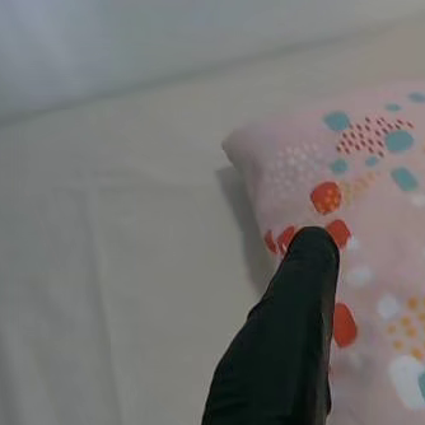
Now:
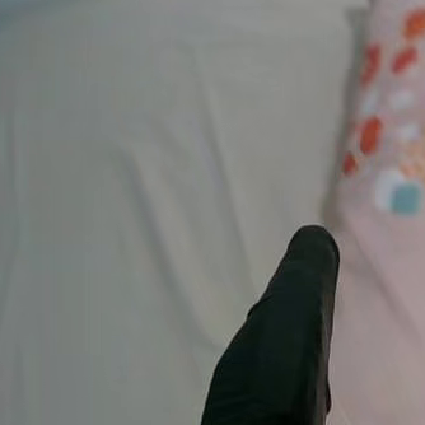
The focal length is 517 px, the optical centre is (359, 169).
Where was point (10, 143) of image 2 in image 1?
out of view
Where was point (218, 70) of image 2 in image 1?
[108, 226]
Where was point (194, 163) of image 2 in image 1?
[72, 340]
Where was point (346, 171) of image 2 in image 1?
hidden
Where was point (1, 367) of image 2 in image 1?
out of view
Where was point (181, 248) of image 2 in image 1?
out of view
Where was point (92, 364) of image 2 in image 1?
out of view
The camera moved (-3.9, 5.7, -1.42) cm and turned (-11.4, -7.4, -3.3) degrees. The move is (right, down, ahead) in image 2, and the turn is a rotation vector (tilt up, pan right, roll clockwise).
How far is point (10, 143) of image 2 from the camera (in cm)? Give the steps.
Same point in image 1: out of view, so can't triangulate
Depth ≈ 66.8 cm
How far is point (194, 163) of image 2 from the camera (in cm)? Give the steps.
Same point in image 1: (72, 340)
Lens distortion: too large to triangulate
Depth ≈ 60.0 cm
